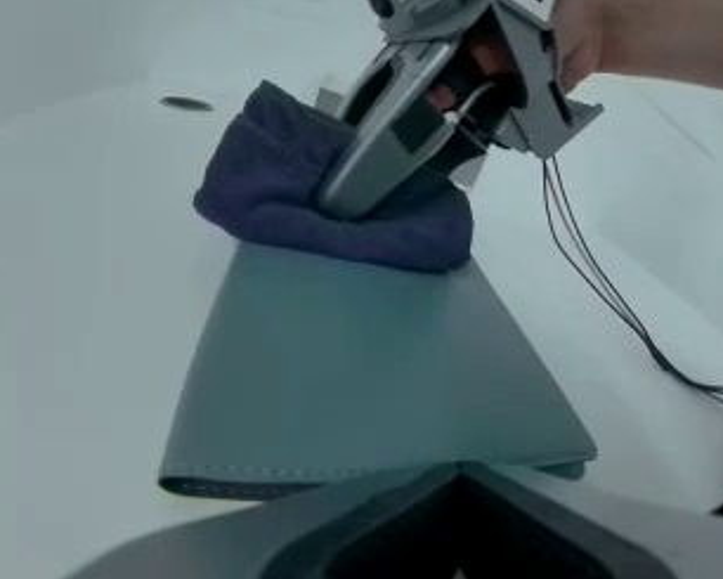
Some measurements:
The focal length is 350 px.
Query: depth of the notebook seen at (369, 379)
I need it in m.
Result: 0.135
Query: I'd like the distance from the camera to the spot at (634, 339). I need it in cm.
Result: 24.1
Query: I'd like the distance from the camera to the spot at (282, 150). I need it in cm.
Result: 16.8
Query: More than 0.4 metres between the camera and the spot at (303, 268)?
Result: no
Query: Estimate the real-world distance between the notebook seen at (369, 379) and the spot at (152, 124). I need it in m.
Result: 0.339
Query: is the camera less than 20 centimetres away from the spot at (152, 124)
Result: no
